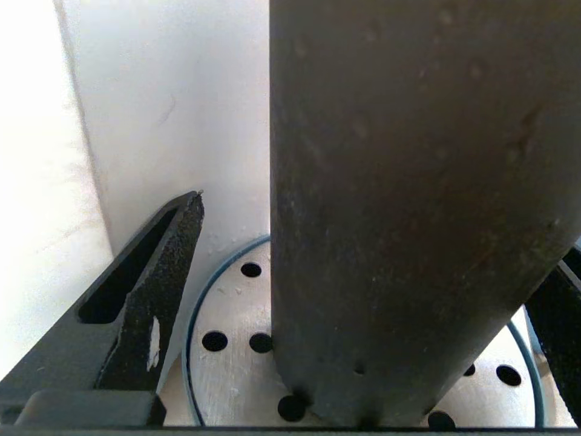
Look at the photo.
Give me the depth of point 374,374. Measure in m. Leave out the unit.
0.096
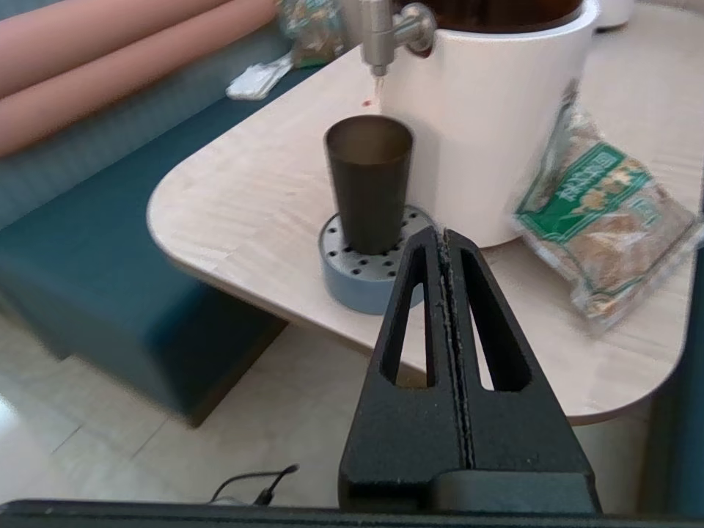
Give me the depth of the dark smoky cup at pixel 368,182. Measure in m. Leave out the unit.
0.394
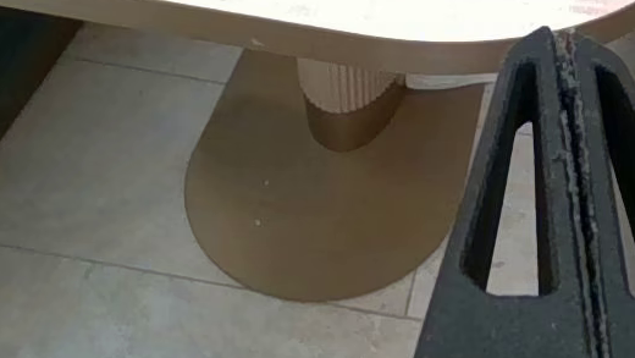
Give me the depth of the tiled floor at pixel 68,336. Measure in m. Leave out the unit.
1.047
